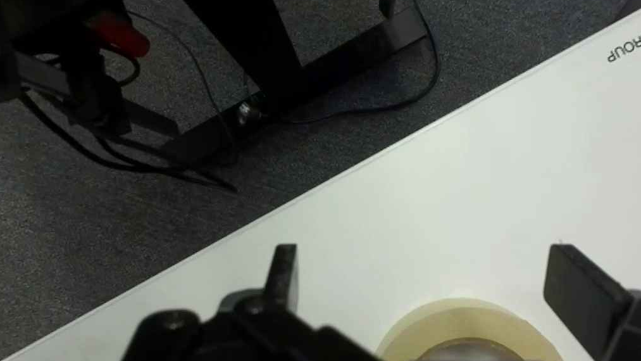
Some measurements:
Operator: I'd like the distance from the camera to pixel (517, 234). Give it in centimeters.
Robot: approx. 28.7cm
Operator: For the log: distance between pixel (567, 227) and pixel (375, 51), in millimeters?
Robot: approx. 788mm
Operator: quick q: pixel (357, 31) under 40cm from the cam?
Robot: no
